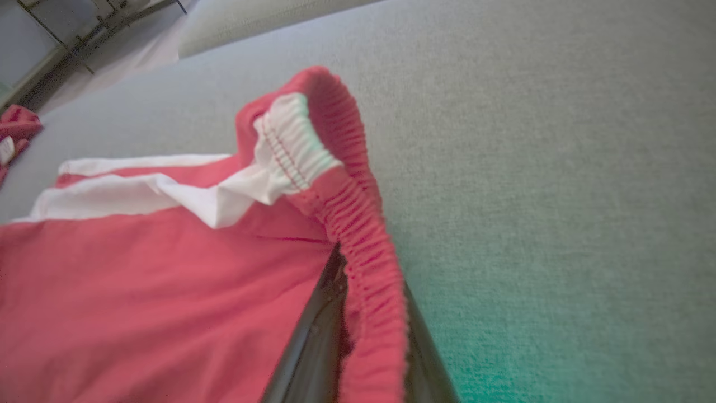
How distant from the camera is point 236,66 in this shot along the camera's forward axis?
10.42 inches

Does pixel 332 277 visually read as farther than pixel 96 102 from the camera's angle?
No

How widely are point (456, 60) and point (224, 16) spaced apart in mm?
499

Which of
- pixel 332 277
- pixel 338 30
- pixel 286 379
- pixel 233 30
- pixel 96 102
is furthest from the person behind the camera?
pixel 233 30

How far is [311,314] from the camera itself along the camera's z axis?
7.1cm

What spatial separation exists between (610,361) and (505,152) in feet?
0.318

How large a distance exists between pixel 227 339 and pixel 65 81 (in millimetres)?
2799

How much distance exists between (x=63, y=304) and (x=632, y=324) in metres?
0.266

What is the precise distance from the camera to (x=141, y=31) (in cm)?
187.3

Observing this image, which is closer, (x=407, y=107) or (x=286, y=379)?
(x=286, y=379)

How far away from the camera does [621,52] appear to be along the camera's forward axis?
0.156 metres

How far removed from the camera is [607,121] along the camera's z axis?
0.134 metres

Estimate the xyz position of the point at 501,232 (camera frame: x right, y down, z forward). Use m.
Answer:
(0.063, 0.003, 0.120)

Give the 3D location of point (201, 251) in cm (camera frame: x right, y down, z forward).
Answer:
(-7.9, 1.4, 13.9)

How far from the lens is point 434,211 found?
0.133 metres

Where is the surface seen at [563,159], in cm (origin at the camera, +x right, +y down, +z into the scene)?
(9.8, -3.1, 12.9)

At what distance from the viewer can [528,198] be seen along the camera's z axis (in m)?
0.124

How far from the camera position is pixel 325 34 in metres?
0.255

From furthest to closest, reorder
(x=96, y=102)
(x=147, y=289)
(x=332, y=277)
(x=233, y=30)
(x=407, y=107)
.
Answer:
(x=233, y=30), (x=96, y=102), (x=407, y=107), (x=147, y=289), (x=332, y=277)

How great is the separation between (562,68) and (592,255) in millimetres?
119

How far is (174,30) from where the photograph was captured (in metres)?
1.667

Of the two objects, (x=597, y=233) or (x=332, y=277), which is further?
(x=597, y=233)

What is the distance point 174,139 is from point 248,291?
0.569ft
